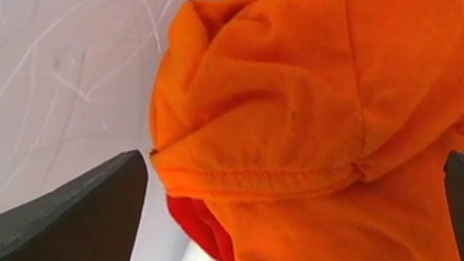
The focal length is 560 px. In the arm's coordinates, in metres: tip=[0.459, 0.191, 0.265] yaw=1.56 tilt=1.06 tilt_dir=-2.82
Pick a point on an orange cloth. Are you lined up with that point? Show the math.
Orange cloth: at (319, 90)
Where the gripper would land if lowered straight down: (336, 160)
Error right in the picture ~ -0.005 m
Error up in the picture ~ 0.022 m
Picture right, in the arm's axes = (cos(yaw), sin(yaw)) = (cos(1.56), sin(1.56)) = (0.011, 1.000)
Picture up, in the arm's axes = (-sin(yaw), cos(yaw)) = (-1.000, 0.011)
Move = error right * picture right + error up * picture up = -0.005 * (0.011, 1.000) + 0.022 * (-1.000, 0.011) = (-0.022, -0.005) m
Target = tip + move = (0.459, 0.191) + (-0.022, -0.005) = (0.437, 0.186) m
Length of the move = sqrt((-0.022)**2 + (-0.005)**2) = 0.023 m
Lined up (within 0.02 m)? 0.023 >= 0.02, so no
